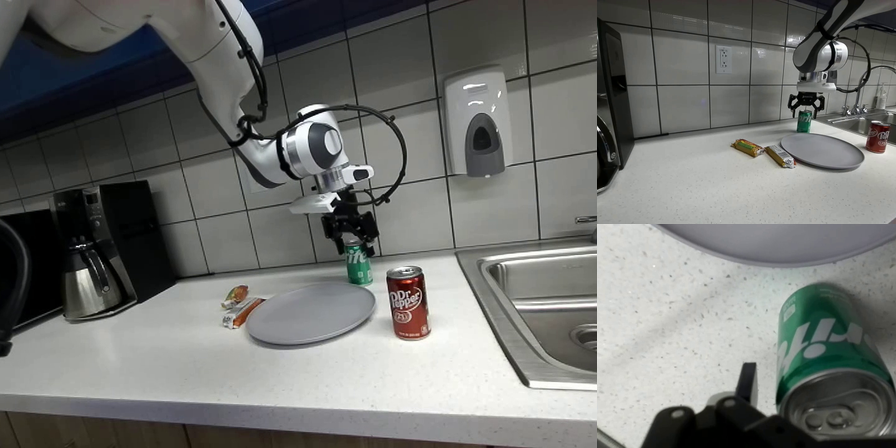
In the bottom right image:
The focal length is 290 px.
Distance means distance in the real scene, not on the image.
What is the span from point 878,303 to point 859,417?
4.13 inches

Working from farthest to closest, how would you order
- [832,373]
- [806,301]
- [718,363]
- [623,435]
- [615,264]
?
[623,435] → [718,363] → [615,264] → [806,301] → [832,373]

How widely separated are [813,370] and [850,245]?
0.323 ft

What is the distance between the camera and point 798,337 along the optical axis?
15.5cm

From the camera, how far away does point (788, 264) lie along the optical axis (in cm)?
18.7

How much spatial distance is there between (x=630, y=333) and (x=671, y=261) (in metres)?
0.069

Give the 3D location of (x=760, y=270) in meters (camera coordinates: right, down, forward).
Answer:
(0.010, -0.046, 0.205)

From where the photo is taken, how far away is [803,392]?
0.131 meters

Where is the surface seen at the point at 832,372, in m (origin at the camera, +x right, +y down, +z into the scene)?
(0.037, 0.016, 0.125)

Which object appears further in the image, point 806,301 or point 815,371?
point 806,301

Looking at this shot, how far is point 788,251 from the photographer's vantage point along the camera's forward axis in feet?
0.627

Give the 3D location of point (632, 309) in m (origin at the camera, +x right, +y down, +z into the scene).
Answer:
(-0.083, -0.020, 0.228)

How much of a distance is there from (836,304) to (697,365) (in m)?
0.127

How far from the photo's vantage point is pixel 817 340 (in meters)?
0.144

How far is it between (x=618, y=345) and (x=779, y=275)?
13.8cm

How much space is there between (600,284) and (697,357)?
0.283ft

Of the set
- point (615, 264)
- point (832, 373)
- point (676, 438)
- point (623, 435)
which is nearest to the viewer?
point (676, 438)

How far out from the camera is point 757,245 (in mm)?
192

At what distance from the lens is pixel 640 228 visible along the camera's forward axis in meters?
0.200

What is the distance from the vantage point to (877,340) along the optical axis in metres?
0.221

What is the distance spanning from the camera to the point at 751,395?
0.418 ft

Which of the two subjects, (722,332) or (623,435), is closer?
(722,332)

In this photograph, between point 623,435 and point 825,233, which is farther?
point 623,435
